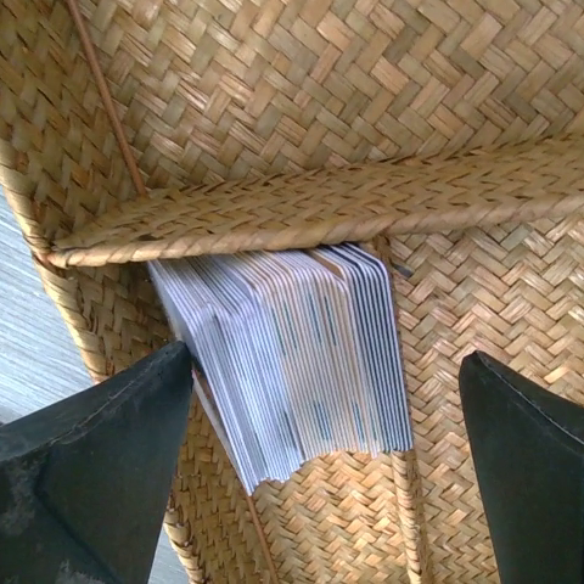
> Test item: indicate whether the basket @ (578, 155) is located left or right of the gripper.
Right.
> Camera distance of the basket @ (578, 155)? Report lengths in mm. No need to be exact.
143 mm.
